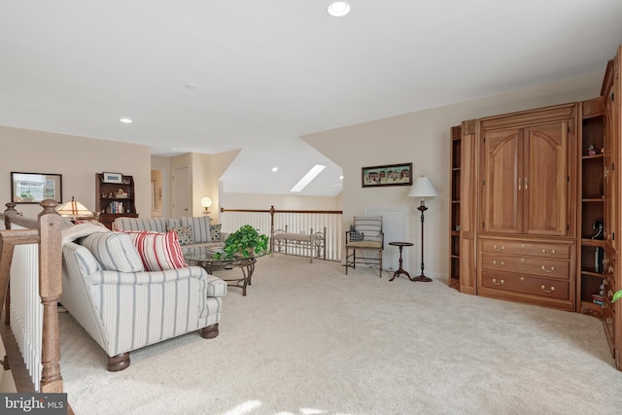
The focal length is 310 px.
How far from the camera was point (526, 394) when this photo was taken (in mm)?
1812

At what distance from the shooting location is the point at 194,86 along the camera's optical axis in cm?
367

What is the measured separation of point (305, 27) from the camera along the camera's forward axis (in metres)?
2.48

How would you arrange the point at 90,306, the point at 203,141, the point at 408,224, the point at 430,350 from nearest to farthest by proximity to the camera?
1. the point at 90,306
2. the point at 430,350
3. the point at 408,224
4. the point at 203,141

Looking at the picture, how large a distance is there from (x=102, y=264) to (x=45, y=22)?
1.92 m

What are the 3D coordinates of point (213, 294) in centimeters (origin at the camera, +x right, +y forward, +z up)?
(-80, 257, -71)

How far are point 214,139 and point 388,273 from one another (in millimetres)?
4378

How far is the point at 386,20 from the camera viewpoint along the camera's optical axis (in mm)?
2393

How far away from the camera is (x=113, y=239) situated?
204 centimetres

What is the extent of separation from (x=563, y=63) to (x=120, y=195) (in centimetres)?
758

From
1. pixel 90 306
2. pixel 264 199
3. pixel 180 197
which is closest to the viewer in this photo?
pixel 90 306

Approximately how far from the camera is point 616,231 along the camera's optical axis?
2.16 meters

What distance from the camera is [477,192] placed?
12.2 feet

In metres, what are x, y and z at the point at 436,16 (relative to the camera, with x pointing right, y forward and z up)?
(0.93, 2.34, 1.42)

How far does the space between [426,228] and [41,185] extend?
676 cm

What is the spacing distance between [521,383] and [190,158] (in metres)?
7.97

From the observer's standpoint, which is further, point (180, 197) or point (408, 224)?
point (180, 197)

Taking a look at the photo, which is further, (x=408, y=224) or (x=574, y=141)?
(x=408, y=224)

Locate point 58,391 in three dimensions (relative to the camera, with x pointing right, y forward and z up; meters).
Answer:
(-1.08, 1.35, -0.79)

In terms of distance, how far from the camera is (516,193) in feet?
11.4

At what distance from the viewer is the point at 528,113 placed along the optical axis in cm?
337

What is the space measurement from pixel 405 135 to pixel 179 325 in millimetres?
4043

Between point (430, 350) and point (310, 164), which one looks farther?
point (310, 164)
